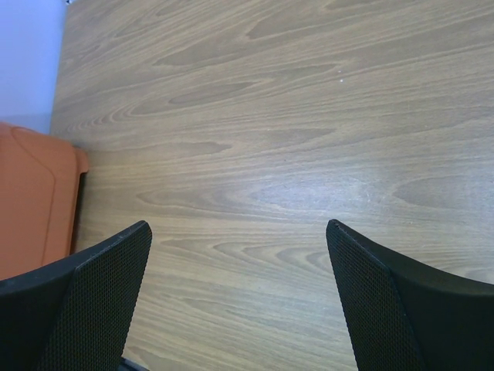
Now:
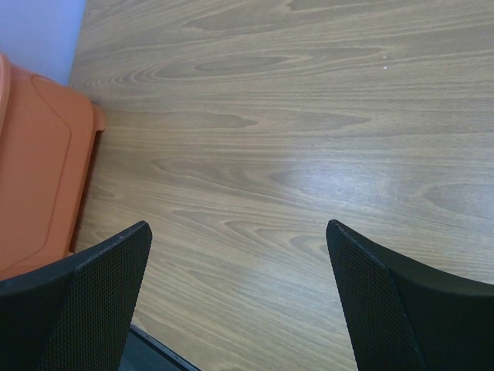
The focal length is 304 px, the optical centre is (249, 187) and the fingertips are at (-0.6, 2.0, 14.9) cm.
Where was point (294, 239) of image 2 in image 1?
[280, 254]
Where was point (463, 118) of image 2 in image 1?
[417, 118]
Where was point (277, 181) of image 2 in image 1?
[258, 199]
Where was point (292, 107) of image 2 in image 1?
[262, 127]
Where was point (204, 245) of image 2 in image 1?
[195, 271]
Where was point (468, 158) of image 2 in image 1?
[428, 154]
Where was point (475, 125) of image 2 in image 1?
[429, 123]
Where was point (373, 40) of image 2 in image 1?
[328, 57]
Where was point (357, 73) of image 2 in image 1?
[317, 89]
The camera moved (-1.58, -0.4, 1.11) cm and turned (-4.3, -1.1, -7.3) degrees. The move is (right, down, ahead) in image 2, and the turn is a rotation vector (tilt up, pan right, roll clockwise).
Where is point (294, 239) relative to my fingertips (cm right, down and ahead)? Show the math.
In image 1: (280, 254)
Lens distortion: small
With the camera's turn undone = (280, 254) rotated by (4.3, 1.1, 7.3) degrees = (278, 234)
Disparity in x = 278 − 294 = -16 px
Pixels from centre = 278 − 249 = 29 px
Depth = (focal length × move right − pixels from centre × move ahead) ÷ disparity = (304 × (-1.58) − 29 × 1.11) ÷ (-16) = (-480.32 − 32.19) ÷ (-16) = -512.51 ÷ (-16) = 32.0 cm
Right of the camera = (x − centre x) × depth ÷ focal length = (294 − 249) × 32.0 ÷ 304 = 4.7 cm
Down from the camera = (y − centre y) × depth ÷ focal length = (239 − 187) × 32.0 ÷ 304 = 5.5 cm
From the fingertips = (right, down, depth) − fingertips = (4.7, 5.5, 32.0) − (-0.6, 2.0, 14.9) = (5.3, 3.5, 17.1) cm
Between the fingers? no
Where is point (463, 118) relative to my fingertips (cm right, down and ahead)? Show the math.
In image 1: (417, 118)
Lens distortion: small
With the camera's turn undone = (417, 118) rotated by (4.3, 1.1, 7.3) degrees = (437, 116)
Disparity in x = 437 − 463 = -26 px
Pixels from centre = 437 − 249 = 188 px
Depth = (focal length × move right − pixels from centre × move ahead) ÷ disparity = (304 × (-1.58) − 188 × 1.11) ÷ (-26) = (-480.32 − 208.68) ÷ (-26) = -689 ÷ (-26) = 26.5 cm
Right of the camera ≈ 19.0 cm
Down from the camera ≈ -6.1 cm
From the fingertips = (right, down, depth) − fingertips = (19.0, -6.1, 26.5) − (-0.6, 2.0, 14.9) = (19.6, -8.1, 11.6) cm
Between the fingers? no
